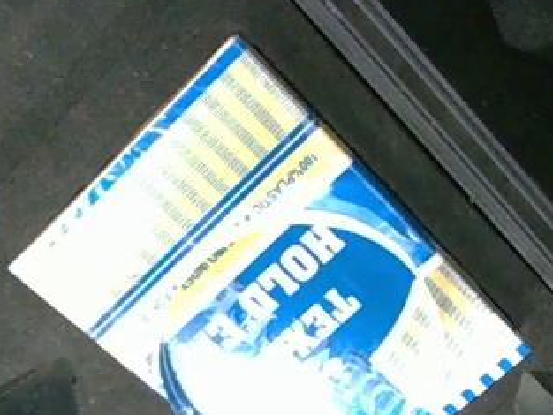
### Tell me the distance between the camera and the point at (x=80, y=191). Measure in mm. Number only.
160

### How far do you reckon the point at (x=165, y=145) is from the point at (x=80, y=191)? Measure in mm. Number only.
22

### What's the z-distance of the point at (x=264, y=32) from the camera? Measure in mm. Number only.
153

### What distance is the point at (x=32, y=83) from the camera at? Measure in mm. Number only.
178

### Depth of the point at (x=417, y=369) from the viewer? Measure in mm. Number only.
161

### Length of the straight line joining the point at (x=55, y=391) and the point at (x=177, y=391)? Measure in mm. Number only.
32

